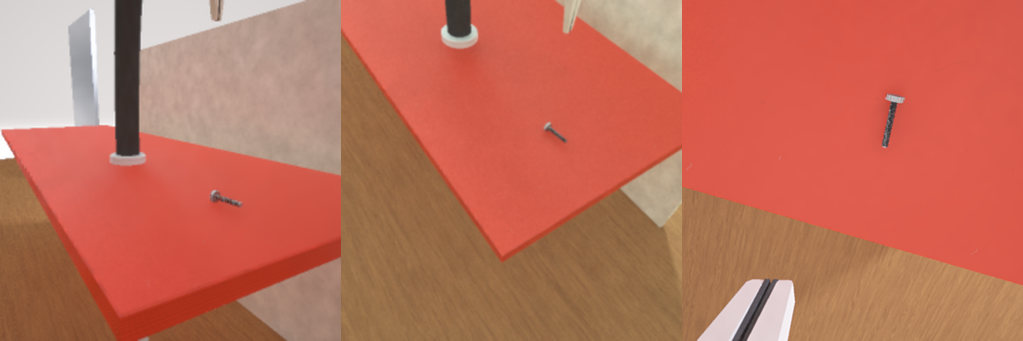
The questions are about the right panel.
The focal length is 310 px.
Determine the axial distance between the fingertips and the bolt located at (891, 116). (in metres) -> Still 0.242 metres.
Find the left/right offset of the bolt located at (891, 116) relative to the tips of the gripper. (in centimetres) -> Estimate: 3.9 centimetres to the right.
